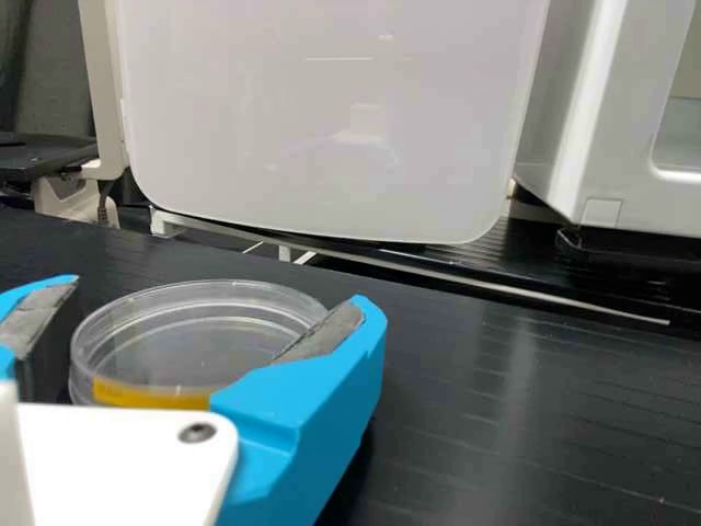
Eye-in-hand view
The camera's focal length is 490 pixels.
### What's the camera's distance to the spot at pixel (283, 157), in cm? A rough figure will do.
around 33 cm

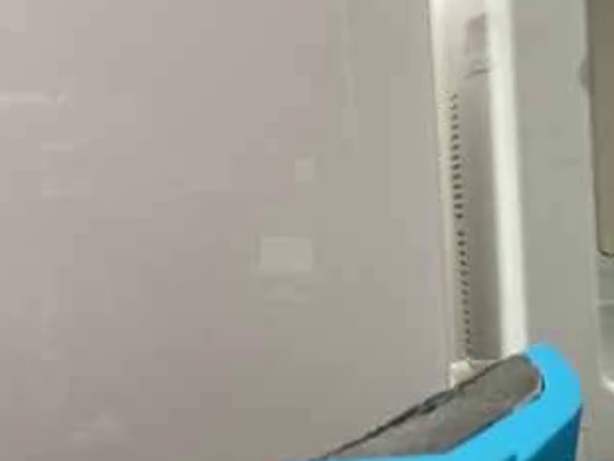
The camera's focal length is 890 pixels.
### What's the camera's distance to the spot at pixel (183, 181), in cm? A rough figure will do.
around 40 cm

